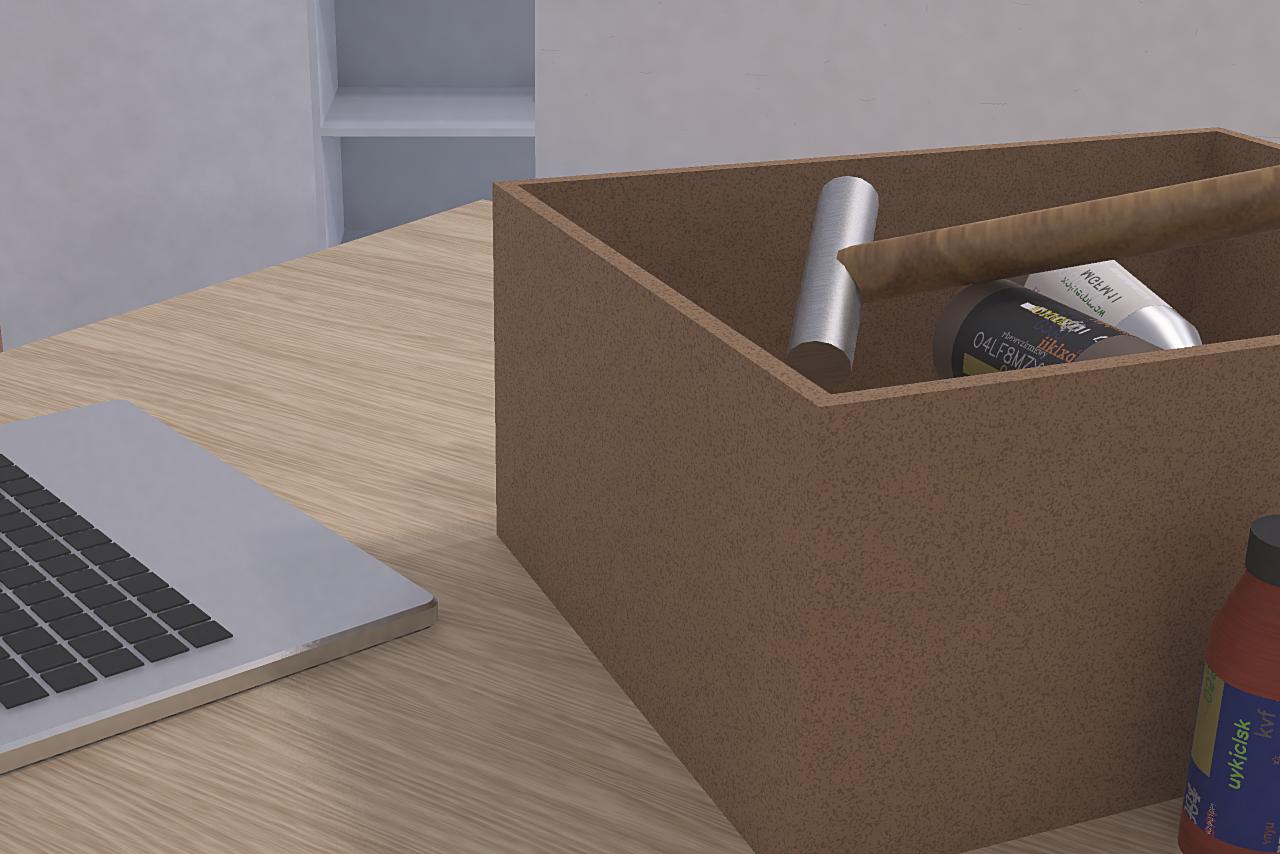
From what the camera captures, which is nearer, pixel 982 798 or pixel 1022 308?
pixel 982 798

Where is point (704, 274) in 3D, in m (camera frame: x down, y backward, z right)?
(-0.071, -0.806, 0.030)

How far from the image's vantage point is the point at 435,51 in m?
2.22

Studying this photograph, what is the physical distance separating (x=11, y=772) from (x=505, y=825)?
18.2 cm

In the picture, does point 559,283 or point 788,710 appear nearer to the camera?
point 788,710

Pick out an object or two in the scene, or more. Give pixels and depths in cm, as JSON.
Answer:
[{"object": "hammer", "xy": [997, 250], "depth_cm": 69.9}]

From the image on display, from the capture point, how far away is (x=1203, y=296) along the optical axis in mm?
921

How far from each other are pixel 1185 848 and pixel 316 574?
1.221 ft

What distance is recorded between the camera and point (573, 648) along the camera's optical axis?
0.72 m

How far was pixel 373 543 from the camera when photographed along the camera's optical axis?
2.650 ft

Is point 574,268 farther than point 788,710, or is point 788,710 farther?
point 574,268

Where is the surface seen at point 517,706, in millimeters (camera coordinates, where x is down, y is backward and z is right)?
(109, -672, -48)

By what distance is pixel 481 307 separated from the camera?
1156mm

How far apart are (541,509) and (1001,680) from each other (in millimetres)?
250

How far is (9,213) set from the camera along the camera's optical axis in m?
2.98

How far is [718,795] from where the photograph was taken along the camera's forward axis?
60.8 centimetres

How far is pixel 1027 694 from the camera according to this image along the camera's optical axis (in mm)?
573

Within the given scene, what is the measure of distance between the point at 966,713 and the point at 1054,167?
1.265 ft
